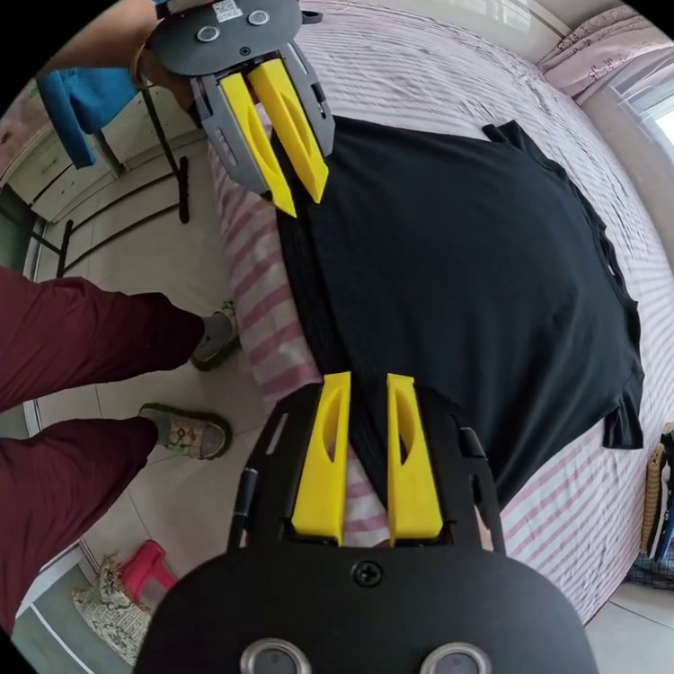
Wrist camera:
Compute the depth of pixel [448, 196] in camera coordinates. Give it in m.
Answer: 0.269
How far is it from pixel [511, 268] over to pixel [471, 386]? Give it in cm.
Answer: 16.7
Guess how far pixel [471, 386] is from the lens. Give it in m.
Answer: 0.217
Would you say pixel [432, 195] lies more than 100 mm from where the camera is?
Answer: yes
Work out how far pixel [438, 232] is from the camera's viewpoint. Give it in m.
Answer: 0.250
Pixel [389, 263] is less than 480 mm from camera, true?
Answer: yes
